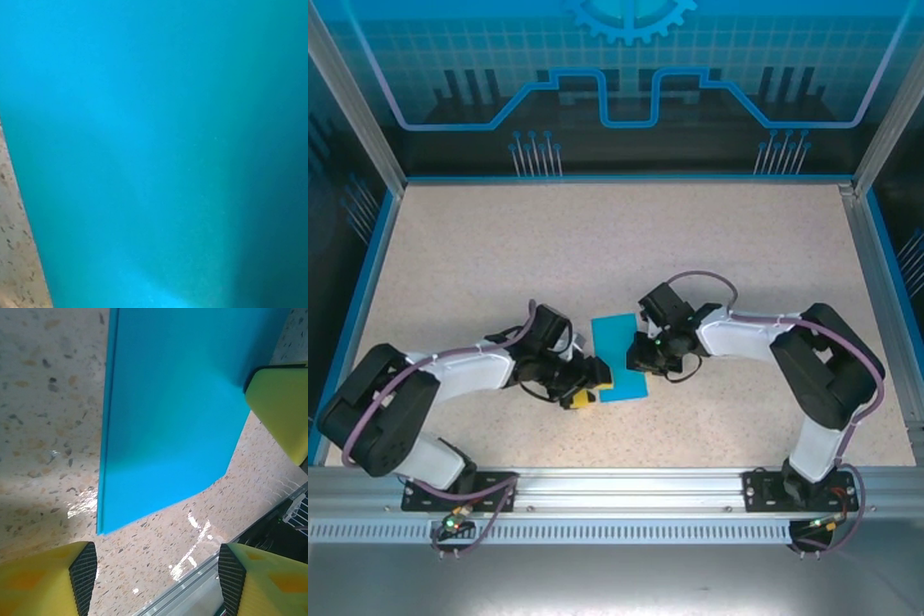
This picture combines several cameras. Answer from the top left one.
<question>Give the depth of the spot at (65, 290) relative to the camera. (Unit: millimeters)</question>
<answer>about 137 mm</answer>
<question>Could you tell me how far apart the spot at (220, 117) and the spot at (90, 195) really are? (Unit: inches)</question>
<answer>about 2 in</answer>
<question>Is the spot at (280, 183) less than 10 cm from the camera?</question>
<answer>yes</answer>
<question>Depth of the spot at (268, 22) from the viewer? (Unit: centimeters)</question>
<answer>about 7 cm</answer>
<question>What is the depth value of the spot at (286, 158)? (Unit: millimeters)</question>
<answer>about 75 mm</answer>
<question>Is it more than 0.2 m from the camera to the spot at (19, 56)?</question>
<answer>no</answer>
